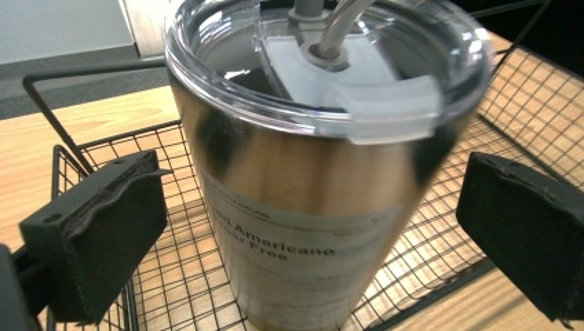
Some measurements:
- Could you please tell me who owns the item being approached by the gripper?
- I can't tell from the photo who owns it.
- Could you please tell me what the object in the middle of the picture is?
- A steel tumbler with a clear lid
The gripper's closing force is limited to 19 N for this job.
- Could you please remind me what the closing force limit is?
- 19 N
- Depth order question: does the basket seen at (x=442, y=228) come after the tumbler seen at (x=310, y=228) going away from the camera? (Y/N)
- Y
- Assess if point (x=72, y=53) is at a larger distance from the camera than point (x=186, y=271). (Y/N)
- Y
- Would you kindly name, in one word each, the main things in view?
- Tumbler, basket, gripper, table
